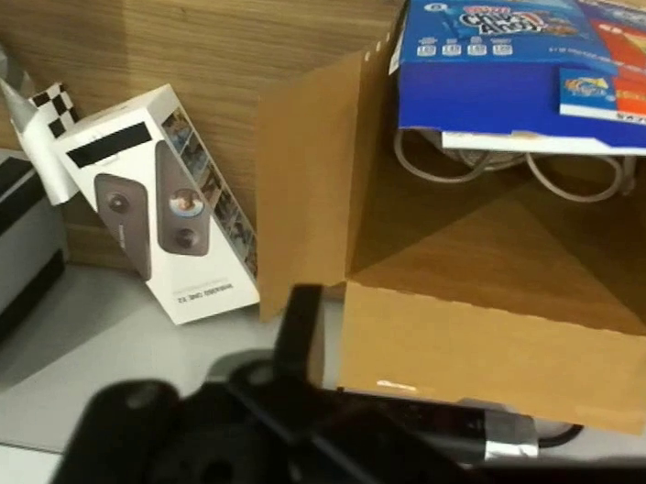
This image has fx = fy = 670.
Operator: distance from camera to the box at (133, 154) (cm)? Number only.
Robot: 61.9
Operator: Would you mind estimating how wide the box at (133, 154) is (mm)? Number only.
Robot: 122
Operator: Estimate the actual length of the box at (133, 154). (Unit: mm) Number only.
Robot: 234
